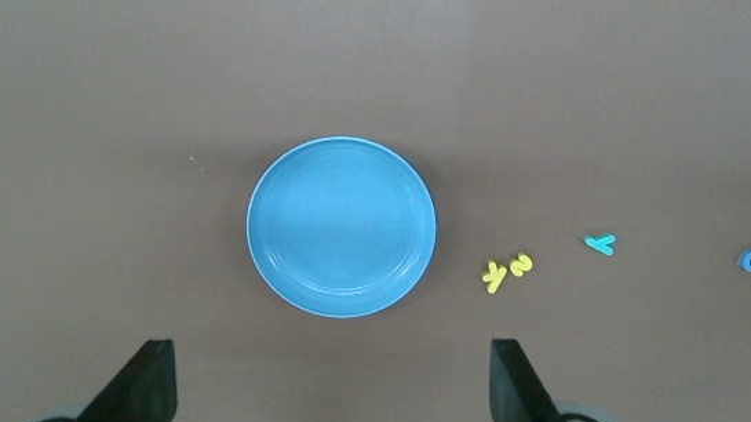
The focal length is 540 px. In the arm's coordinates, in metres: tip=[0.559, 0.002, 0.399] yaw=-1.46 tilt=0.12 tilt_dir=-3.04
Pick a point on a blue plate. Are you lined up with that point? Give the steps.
Blue plate: at (339, 228)
Spot straight below the gripper: (358, 127)
Offset right in the image ≈ -0.023 m
Offset up in the image ≈ -0.108 m
Image right, in the arm's axes = (cos(yaw), sin(yaw)) = (cos(-1.46), sin(-1.46)) = (0.111, -0.994)
Image up, in the arm's axes = (-sin(yaw), cos(yaw)) = (0.994, 0.111)
Move = offset right * image right + offset up * image up = -0.023 * (0.111, -0.994) + (-0.108) * (0.994, 0.111) = (-0.110, 0.011) m
New position = tip + move = (0.559, 0.002) + (-0.110, 0.011) = (0.449, 0.013) m
Distance to move = sqrt((-0.110)^2 + 0.011^2) = 0.111 m
Lined up (within 0.02 m)? 0.111 >= 0.02, so no
